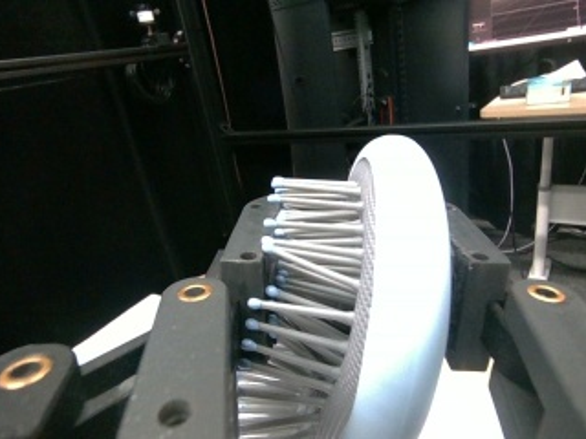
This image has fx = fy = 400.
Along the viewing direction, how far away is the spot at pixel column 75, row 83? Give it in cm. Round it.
Maybe 114 centimeters.
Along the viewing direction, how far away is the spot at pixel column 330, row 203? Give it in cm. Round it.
Maybe 10 centimeters.
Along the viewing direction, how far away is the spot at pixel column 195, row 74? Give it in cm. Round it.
Maybe 134 centimeters.
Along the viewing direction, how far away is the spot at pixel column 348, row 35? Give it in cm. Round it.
Maybe 187 centimeters.
